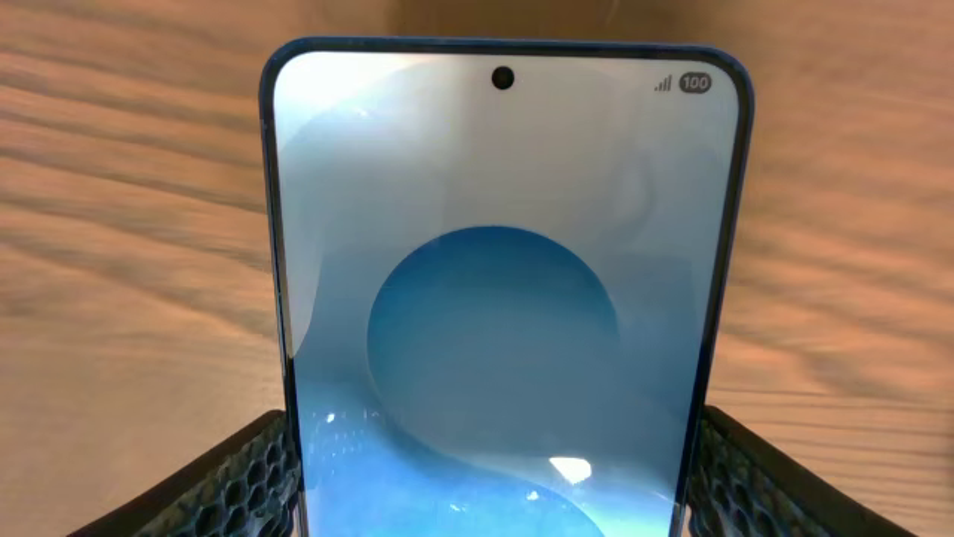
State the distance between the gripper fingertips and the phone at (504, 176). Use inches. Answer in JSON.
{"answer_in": 2.1}
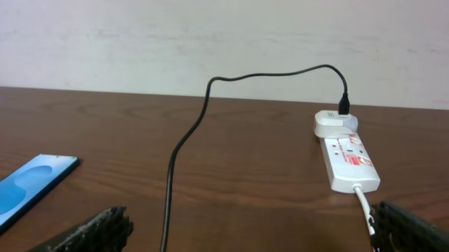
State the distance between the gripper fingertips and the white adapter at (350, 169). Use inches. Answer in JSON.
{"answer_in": 11.5}
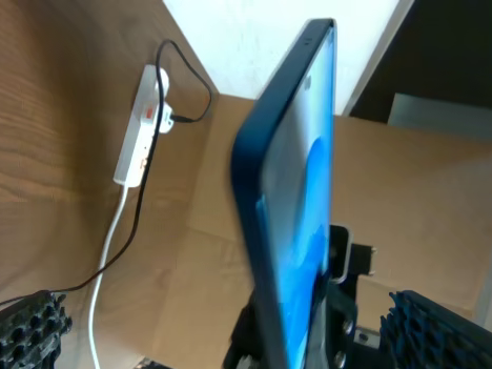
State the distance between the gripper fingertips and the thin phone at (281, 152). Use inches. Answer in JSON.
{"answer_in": 2.0}
